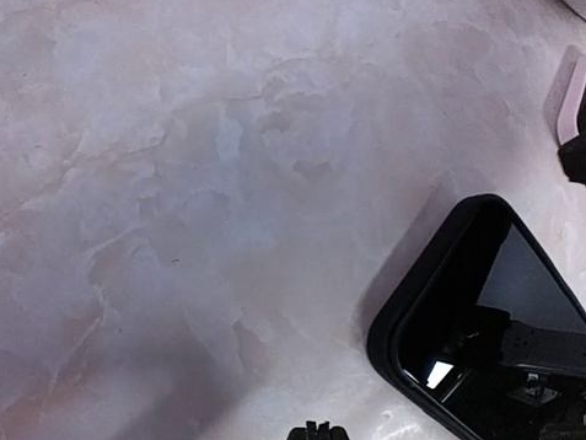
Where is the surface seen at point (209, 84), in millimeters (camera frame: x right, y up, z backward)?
(-26, 41, -127)

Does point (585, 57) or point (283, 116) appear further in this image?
point (585, 57)

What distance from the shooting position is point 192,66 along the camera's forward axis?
0.126m

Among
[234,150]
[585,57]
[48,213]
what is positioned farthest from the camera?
[585,57]

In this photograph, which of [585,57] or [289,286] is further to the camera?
[585,57]

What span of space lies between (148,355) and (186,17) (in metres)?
0.104

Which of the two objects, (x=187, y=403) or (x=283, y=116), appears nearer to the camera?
(x=187, y=403)

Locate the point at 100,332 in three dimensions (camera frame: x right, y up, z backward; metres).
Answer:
(-0.052, -0.030, -0.106)

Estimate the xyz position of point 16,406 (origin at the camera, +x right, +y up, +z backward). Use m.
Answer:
(-0.076, -0.050, -0.095)

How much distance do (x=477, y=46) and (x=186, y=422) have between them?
0.185 meters

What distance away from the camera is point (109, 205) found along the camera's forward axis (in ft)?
0.368

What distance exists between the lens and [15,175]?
104 millimetres

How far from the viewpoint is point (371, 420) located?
0.128m

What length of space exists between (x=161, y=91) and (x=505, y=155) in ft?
0.444

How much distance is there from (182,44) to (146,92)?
2.0 cm

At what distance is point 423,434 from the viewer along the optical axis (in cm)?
13.4

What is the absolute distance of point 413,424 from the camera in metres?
0.133

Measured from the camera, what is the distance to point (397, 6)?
6.23 inches

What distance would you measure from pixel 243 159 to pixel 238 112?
1.5 centimetres

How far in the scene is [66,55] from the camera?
113 mm

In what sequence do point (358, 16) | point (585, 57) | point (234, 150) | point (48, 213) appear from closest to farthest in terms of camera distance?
point (48, 213)
point (234, 150)
point (358, 16)
point (585, 57)

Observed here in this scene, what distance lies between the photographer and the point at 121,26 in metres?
0.120

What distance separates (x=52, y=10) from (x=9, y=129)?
0.137 feet
